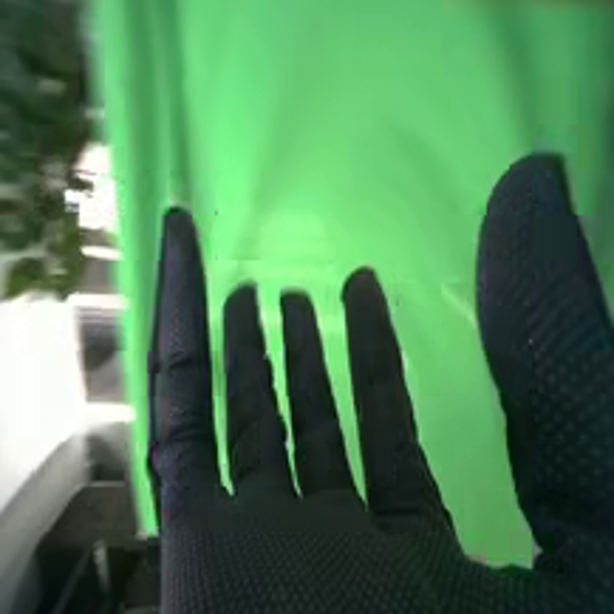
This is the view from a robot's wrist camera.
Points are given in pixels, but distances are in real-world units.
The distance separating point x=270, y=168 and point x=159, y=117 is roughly 16 inches.
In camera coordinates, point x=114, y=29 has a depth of 41 inches.
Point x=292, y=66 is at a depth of 43 inches.
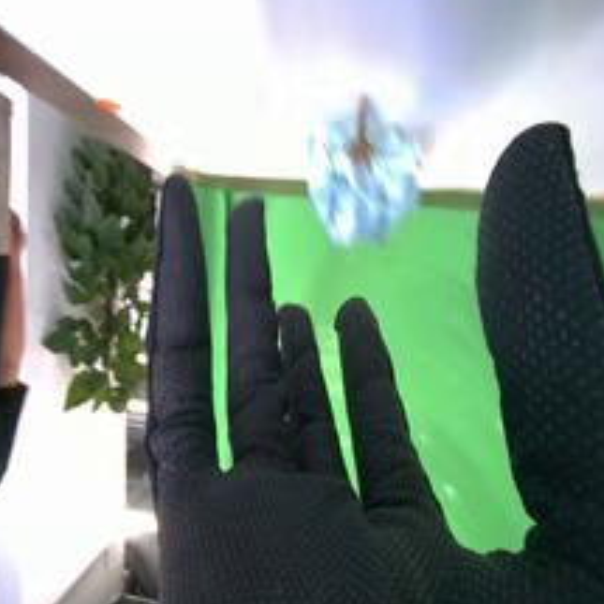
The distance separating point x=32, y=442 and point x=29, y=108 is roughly 52 inches.
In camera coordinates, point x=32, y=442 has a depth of 89 inches.
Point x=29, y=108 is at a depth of 87 inches.
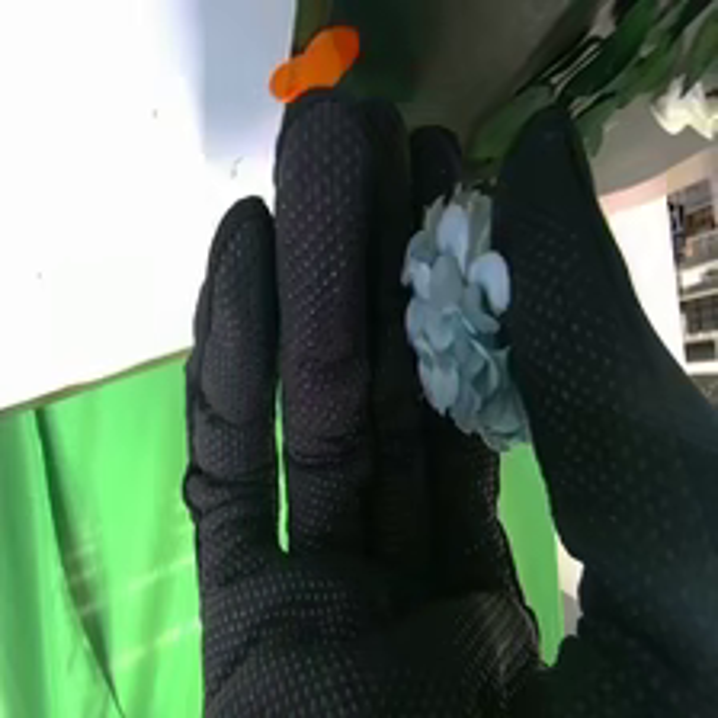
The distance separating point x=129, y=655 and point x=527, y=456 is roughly 56 inches.
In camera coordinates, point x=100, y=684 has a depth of 42 inches.
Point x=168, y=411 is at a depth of 45 inches.
